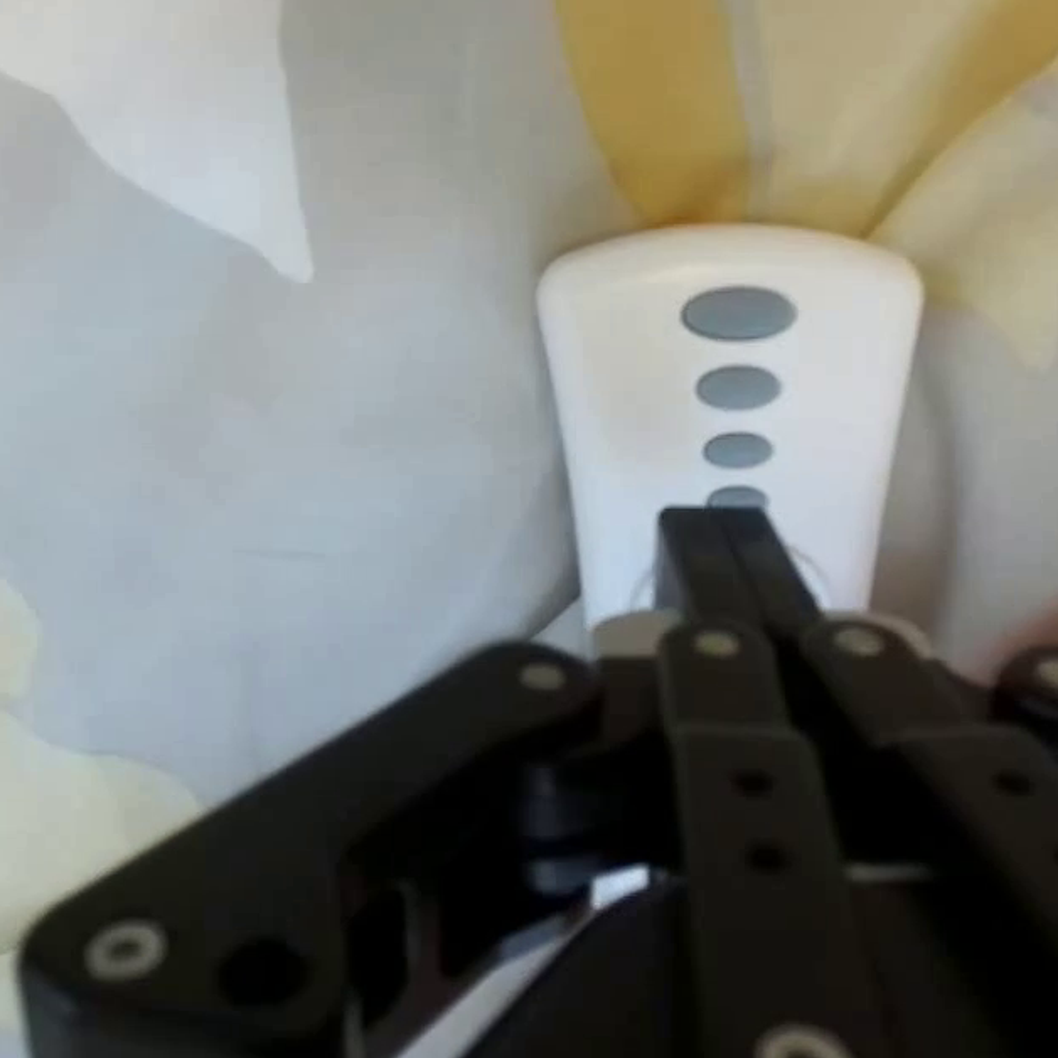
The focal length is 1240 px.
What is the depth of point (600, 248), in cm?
18.9
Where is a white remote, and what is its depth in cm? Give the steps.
Position in the image: (619, 374)
Opposite edges: (564, 455), (904, 403)
Size in pixels = √((904 - 564)² + (455 - 403)²) = 344 px
Real size ≈ 5.3 cm
Distance from the camera = focal length · real size / size in pixels = 1240 · 5.3 / 344 = 19.1 cm
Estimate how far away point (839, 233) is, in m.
0.200
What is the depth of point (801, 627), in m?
0.132
